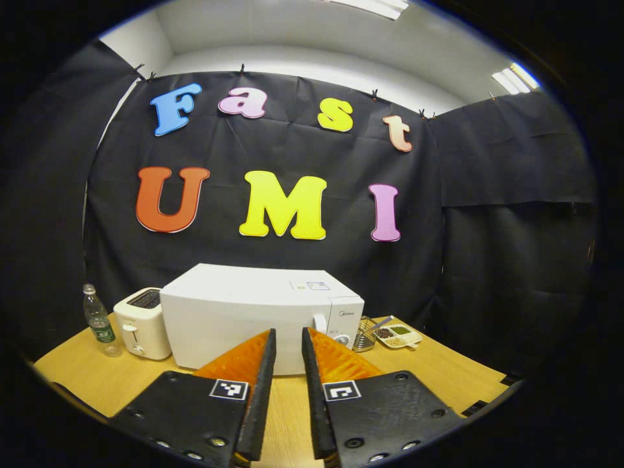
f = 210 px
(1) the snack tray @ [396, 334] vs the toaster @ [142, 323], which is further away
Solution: snack tray
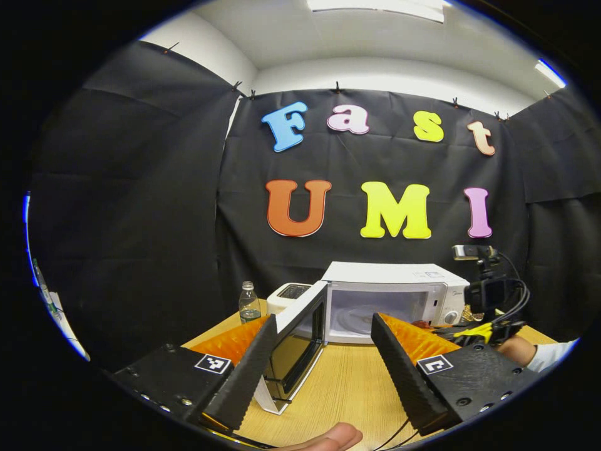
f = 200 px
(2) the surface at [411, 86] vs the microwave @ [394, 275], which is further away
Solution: surface at [411, 86]
